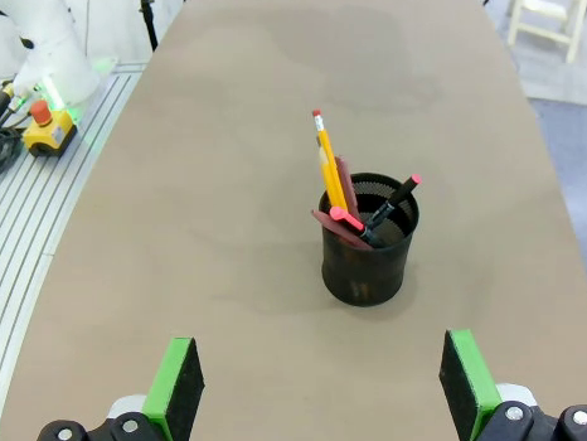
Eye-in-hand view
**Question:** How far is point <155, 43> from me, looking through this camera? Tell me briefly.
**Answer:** Seen from the camera, point <155, 43> lies at a depth of 1.161 metres.

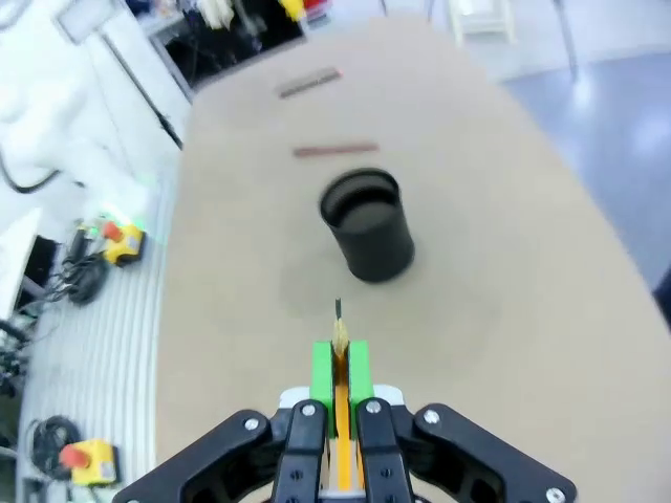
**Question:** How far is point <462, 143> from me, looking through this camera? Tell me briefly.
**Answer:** Seen from the camera, point <462, 143> lies at a depth of 0.506 metres.

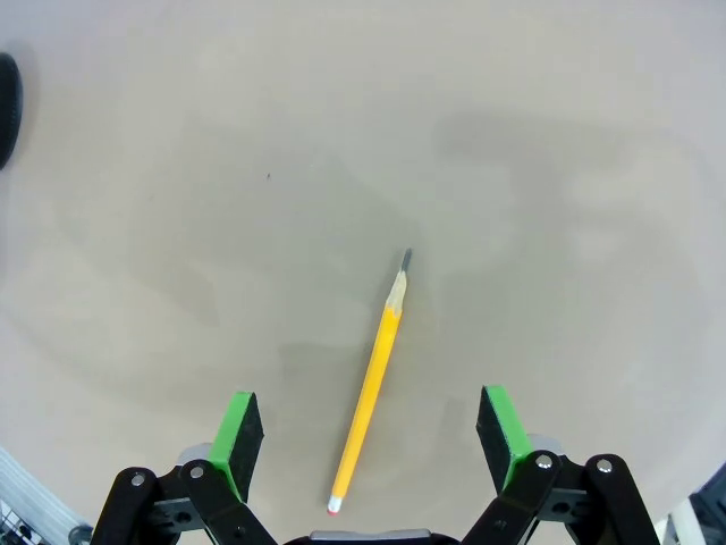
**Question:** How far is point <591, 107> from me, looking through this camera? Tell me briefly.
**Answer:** Seen from the camera, point <591, 107> lies at a depth of 0.140 metres.

